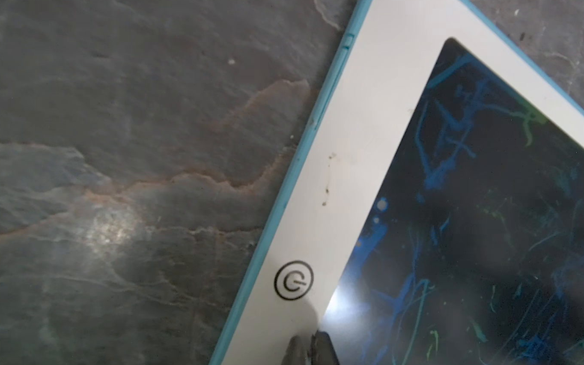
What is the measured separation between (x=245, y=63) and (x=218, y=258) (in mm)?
53

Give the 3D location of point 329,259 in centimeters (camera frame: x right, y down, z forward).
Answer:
(1.2, 2.4, 9.2)

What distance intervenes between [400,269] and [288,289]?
0.041 metres

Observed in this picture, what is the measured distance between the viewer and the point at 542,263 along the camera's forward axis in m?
0.118

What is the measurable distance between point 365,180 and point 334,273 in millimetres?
30

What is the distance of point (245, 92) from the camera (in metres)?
0.081

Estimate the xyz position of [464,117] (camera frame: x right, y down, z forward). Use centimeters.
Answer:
(5.9, -2.1, 9.6)

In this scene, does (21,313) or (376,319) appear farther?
(376,319)

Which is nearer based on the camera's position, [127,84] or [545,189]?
[127,84]

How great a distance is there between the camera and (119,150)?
76mm

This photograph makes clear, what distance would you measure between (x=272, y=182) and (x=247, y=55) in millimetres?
33

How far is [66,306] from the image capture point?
3.11 inches

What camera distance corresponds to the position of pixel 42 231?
7.5cm

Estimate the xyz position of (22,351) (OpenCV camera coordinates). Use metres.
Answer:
(-0.071, 0.042, 0.078)

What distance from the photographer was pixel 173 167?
0.262 feet

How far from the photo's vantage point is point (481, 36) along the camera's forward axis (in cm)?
9.2

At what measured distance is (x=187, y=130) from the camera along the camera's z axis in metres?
0.079

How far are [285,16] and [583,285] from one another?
6.84 inches

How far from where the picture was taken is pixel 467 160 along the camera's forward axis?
9.9 cm

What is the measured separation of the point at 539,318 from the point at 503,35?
0.117 m
